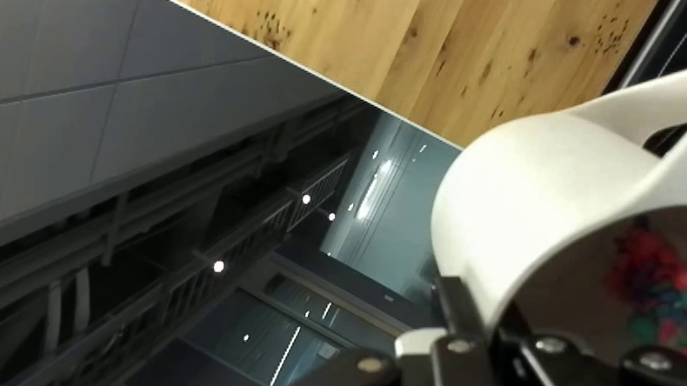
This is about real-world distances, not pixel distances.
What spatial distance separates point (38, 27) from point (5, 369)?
2276mm

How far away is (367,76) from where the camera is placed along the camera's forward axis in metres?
1.891

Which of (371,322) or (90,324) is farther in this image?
(371,322)

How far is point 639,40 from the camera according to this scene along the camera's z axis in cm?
157.6

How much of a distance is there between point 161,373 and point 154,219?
158.8 cm

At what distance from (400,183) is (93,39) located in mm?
3987

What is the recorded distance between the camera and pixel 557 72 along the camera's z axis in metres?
1.759

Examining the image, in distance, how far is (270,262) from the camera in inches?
250.38

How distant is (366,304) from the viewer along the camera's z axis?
6.231 metres

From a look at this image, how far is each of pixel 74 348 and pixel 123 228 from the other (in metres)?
0.856

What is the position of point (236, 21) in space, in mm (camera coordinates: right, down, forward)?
(-321, -514, 1958)

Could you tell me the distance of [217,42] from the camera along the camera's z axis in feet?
11.670

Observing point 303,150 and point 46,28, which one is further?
point 303,150

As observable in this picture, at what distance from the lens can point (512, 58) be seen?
1780 mm

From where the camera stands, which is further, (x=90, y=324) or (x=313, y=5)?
(x=90, y=324)

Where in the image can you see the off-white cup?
(571, 174)

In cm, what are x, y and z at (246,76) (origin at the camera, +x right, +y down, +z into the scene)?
(-61.0, -72.9, 409.4)

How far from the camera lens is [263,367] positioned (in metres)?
5.594
